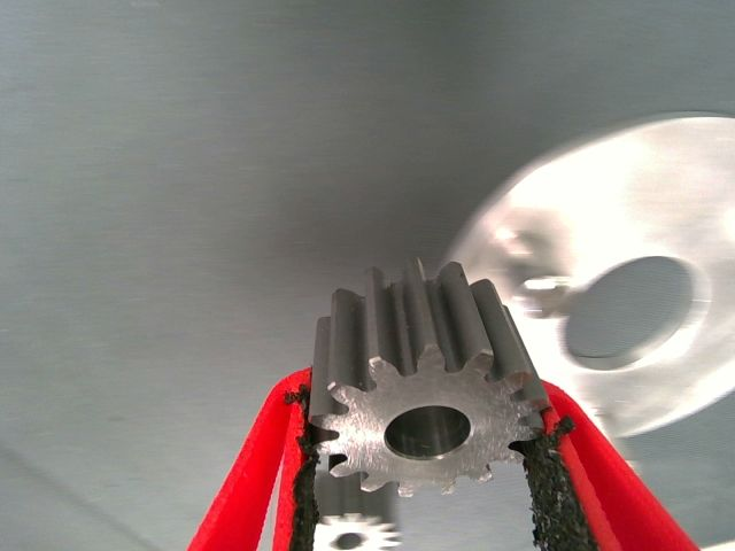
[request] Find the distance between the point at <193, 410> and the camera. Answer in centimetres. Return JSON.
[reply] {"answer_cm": 17.0}
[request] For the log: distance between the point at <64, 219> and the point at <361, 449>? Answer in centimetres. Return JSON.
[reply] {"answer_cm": 10.8}
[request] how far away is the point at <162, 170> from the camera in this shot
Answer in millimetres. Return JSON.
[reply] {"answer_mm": 120}
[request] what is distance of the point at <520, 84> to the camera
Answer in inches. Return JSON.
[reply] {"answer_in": 4.6}
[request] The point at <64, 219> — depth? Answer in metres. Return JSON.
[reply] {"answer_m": 0.125}
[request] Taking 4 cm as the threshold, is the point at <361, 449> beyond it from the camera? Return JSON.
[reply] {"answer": true}
